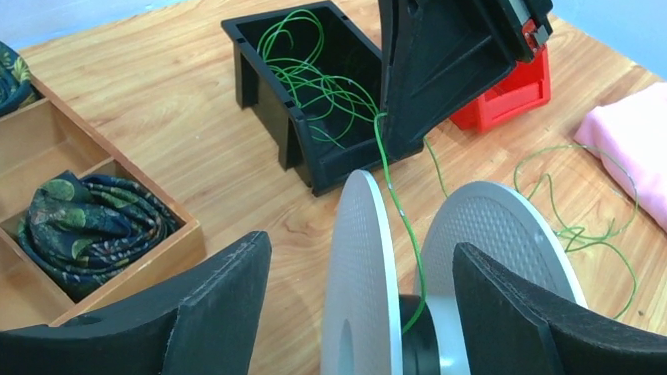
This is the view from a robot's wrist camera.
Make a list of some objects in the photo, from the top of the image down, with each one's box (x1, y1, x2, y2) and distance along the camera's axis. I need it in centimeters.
- black plastic bin: [222, 1, 382, 196]; 35.6 cm
- green wire: [258, 10, 638, 334]; 46.8 cm
- dark patterned rolled cloth: [18, 171, 177, 302]; 26.8 cm

